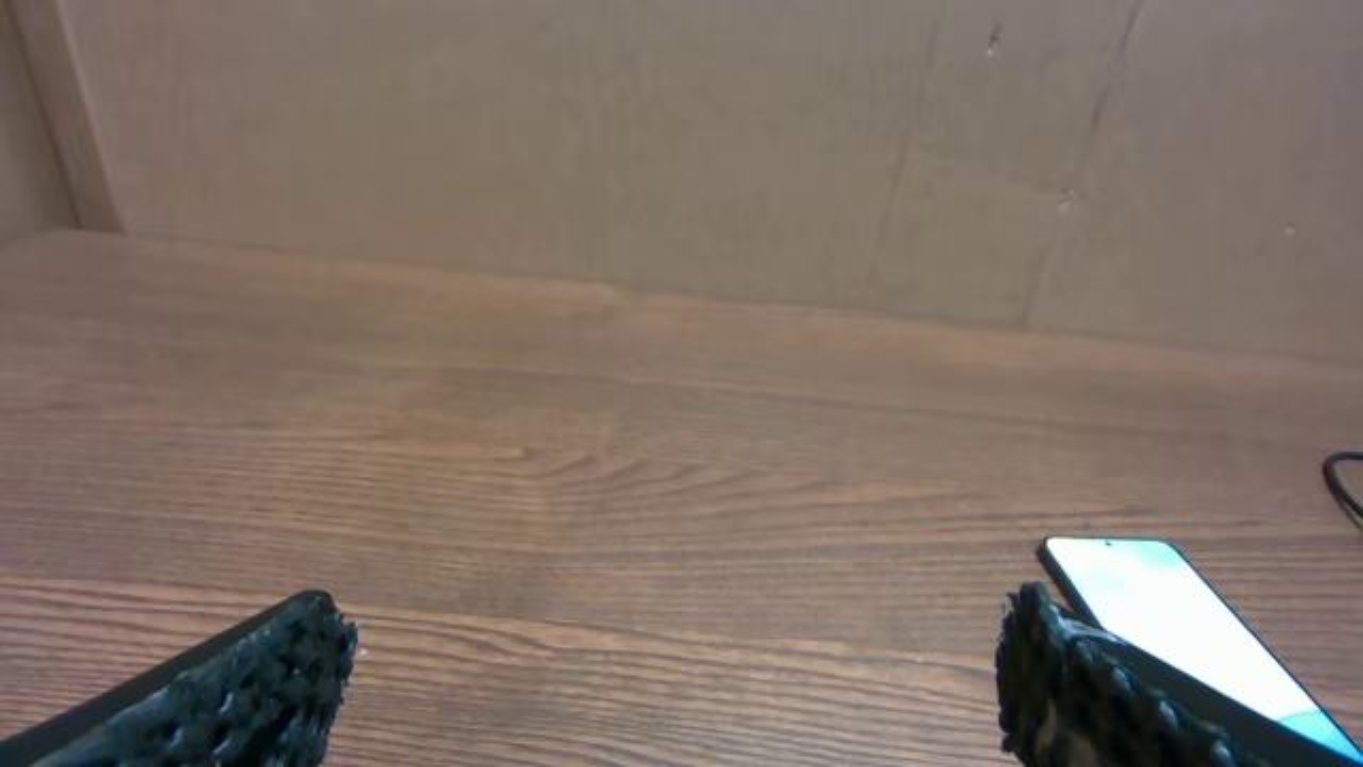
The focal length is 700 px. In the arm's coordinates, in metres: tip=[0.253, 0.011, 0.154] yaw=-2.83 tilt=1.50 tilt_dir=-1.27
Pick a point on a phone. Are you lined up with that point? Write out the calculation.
Phone: pixel (1129, 582)
Where the gripper would land if it went straight down: below the image
Offset right in the image ≈ 0.244 m
Offset up in the image ≈ 0.183 m
Image right, in the arm's axes = (cos(yaw), sin(yaw)) = (cos(-2.83), sin(-2.83)) = (-0.952, -0.307)
Image up, in the arm's axes = (-sin(yaw), cos(yaw)) = (0.307, -0.952)
Move = offset right × image right + offset up × image up = 0.244 × (-0.952, -0.307) + 0.183 × (0.307, -0.952) = (-0.176, -0.249) m
Goal = tip + move = (0.253, 0.011) + (-0.176, -0.249) = (0.077, -0.238) m
Distance to move = √((-0.176)² + (-0.249)²) = 0.305 m
Lined up (within 0.02 m)? 0.305 ≥ 0.02, so no
